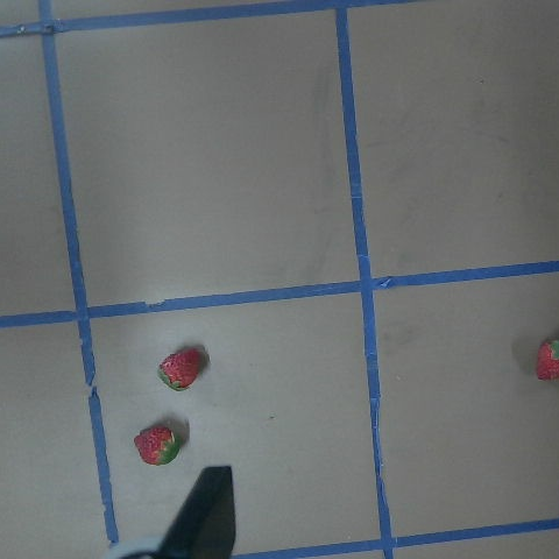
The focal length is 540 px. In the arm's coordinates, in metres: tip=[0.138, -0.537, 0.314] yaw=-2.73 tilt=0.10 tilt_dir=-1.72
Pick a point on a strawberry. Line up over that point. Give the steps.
Strawberry: pixel (557, 355)
Spot straight below the gripper: (353, 338)
Offset right in the image: about 0.170 m
Offset up in the image: about -0.016 m
Image right, in the arm's axes = (cos(yaw), sin(yaw)) = (cos(-2.73), sin(-2.73)) = (-0.916, -0.400)
Image up, in the arm's axes = (-sin(yaw), cos(yaw)) = (0.400, -0.916)
Move = offset right * image right + offset up * image up = 0.170 * (-0.916, -0.400) + (-0.016) * (0.400, -0.916) = (-0.162, -0.053) m
Goal = tip + move = (0.138, -0.537) + (-0.162, -0.053) = (-0.024, -0.590) m
Length of the move = sqrt((-0.162)^2 + (-0.053)^2) = 0.170 m
Lined up already (within 0.02 m)? 0.170 >= 0.02, so no
